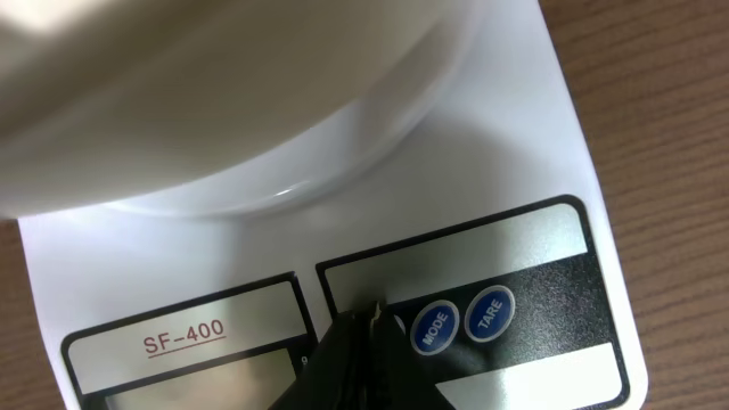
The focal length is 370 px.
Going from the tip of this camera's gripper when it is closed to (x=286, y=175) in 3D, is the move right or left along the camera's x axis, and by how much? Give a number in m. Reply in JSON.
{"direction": "left", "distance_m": 0.019}

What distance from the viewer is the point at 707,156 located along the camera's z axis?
0.105m

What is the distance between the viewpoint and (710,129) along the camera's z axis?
105 millimetres

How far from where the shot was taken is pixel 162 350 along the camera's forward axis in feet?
0.320

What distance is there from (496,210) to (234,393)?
0.083m

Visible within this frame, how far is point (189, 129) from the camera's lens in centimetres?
9.3

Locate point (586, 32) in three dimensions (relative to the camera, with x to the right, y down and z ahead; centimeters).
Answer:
(6.5, -5.2, 11.0)

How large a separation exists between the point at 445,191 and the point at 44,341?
0.376 ft

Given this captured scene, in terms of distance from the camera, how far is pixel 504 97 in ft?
0.296

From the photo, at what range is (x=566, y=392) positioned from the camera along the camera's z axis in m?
0.092

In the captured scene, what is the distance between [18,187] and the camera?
0.313ft

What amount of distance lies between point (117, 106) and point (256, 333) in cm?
6.9

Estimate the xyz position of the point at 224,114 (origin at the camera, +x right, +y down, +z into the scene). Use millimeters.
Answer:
(-36, -23, 93)

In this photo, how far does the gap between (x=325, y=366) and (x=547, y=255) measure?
0.195 feet

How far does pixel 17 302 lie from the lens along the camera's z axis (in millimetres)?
122

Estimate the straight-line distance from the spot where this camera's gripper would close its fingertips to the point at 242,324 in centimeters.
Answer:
3.2

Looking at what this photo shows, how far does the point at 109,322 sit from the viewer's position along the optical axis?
0.098 m

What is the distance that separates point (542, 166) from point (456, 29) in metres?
0.040

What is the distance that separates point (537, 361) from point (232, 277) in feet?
0.263

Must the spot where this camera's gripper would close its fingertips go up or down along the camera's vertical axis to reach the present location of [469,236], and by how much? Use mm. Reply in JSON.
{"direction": "up", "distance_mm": 26}

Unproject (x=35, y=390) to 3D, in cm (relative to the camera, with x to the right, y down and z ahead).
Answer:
(-10.9, 6.0, 12.0)

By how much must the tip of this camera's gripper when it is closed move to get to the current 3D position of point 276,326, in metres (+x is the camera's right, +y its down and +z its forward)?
(-0.023, -0.002, 0.001)
